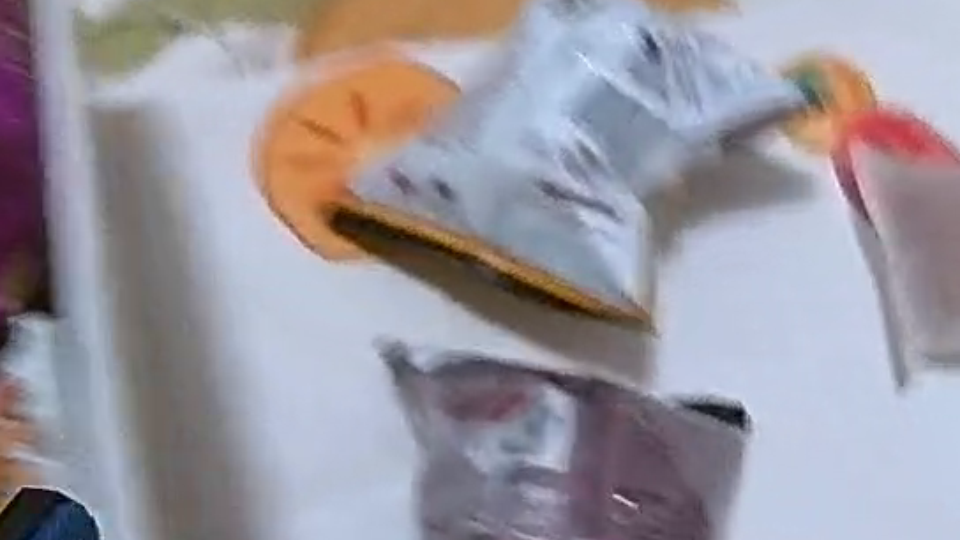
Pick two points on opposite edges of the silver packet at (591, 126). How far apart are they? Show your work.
True size ≈ 10.0 cm
Edges: (484, 275), (672, 14)
Size in the image = sqrt((672 - 484)^2 + (275 - 14)^2) = 322 px
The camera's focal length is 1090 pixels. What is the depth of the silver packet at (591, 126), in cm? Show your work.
Depth = focal length * true size / size in the image = 1090 * 10.0 / 322 = 33.9 cm
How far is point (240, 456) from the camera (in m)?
0.330
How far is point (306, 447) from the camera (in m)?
0.333
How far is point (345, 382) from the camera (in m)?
0.345
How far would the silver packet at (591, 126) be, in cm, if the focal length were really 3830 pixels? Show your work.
Depth = focal length * true size / size in the image = 3830 * 10.0 / 322 = 118.9 cm
